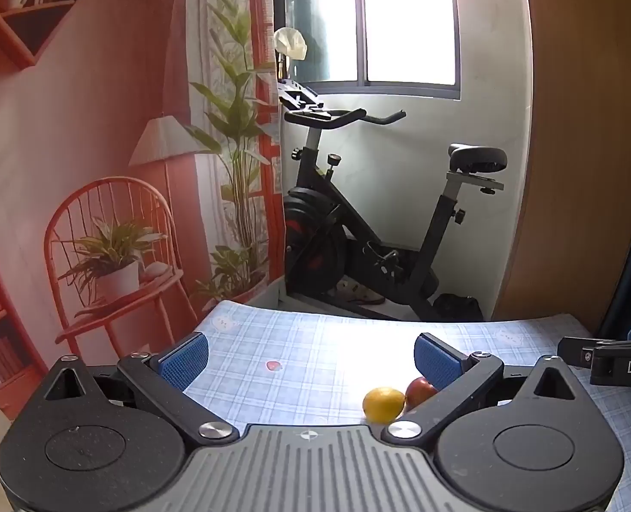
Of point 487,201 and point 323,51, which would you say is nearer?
point 487,201

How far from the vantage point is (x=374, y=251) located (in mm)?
1030

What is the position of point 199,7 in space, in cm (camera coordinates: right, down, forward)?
(-34.7, -76.1, 71.0)

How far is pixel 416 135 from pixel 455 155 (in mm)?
466

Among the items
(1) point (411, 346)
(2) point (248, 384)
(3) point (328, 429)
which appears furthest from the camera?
(1) point (411, 346)

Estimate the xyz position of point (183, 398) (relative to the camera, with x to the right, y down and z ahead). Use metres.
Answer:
(-0.034, 0.037, 0.071)

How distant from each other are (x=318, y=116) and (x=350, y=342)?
821mm

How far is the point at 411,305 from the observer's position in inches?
49.46

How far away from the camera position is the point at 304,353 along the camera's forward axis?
1.875 feet

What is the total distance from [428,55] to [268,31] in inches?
30.04

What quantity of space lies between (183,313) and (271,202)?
1.762 feet

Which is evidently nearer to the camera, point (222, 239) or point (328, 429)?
point (328, 429)

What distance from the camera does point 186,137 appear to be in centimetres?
84.1

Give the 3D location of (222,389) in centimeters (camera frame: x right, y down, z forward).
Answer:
(-15.6, 22.5, 48.9)

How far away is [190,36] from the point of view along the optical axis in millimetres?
727

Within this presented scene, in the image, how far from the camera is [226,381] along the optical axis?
0.505 metres

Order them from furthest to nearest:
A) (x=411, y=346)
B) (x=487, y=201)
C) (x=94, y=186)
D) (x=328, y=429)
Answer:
(x=487, y=201), (x=94, y=186), (x=411, y=346), (x=328, y=429)

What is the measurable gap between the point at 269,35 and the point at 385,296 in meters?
1.147

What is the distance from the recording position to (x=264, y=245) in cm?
125.4

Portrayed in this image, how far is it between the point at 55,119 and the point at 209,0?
1.963ft

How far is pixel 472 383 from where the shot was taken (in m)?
0.077

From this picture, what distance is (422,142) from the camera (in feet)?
4.105
